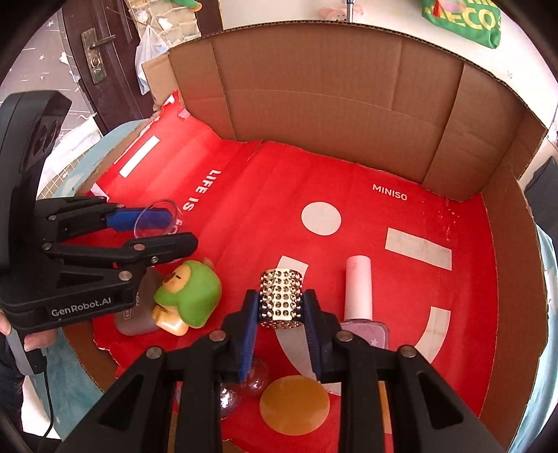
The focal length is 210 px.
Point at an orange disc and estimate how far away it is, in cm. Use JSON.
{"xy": [294, 406], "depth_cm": 8.8}
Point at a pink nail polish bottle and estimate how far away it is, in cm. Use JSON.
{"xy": [359, 296], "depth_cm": 11.7}
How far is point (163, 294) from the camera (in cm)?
10.6
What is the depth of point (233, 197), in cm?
18.2
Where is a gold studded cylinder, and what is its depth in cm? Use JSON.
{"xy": [282, 298], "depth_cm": 11.0}
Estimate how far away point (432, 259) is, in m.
0.141
